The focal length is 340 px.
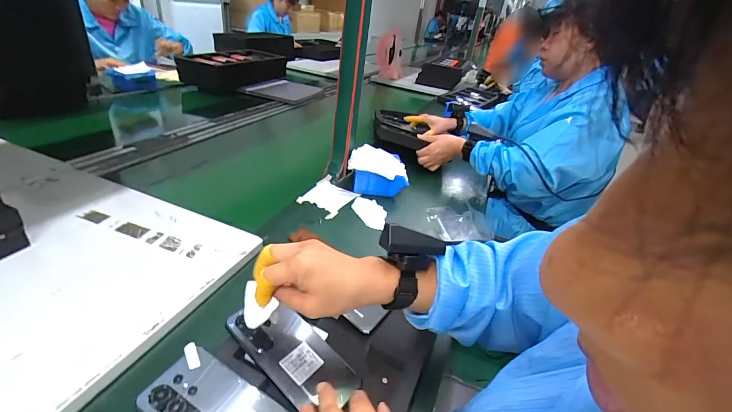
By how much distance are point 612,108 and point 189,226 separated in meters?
0.936

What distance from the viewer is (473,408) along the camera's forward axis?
0.298m

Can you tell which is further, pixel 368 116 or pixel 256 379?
pixel 368 116

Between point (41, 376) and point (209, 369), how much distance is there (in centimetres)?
17.3

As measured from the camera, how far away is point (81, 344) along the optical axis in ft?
1.289

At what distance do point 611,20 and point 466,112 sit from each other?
1.430 feet

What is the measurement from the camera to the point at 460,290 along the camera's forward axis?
0.363 meters

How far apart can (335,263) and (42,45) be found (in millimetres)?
1210

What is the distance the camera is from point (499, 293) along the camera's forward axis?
0.374 m

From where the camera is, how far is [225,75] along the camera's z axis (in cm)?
145.0

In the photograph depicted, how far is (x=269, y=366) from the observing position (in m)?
0.388

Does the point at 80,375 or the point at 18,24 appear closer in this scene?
the point at 80,375

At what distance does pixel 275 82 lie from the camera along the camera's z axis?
5.342 feet

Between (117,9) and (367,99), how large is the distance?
3.807 feet

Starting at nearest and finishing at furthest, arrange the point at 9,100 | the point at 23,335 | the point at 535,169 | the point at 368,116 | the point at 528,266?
the point at 528,266, the point at 23,335, the point at 535,169, the point at 9,100, the point at 368,116

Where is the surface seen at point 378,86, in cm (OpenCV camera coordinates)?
(7.5, -72.7, 207.3)

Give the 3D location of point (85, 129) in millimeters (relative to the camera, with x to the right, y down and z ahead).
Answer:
(-872, -238, 1061)

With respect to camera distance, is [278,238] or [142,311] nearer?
[142,311]

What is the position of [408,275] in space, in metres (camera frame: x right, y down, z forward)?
(0.047, 0.076, 0.372)

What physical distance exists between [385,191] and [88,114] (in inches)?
38.59

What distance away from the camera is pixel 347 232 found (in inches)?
27.19

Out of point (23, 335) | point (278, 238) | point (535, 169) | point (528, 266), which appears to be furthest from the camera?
point (535, 169)

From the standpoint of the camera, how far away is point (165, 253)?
537mm
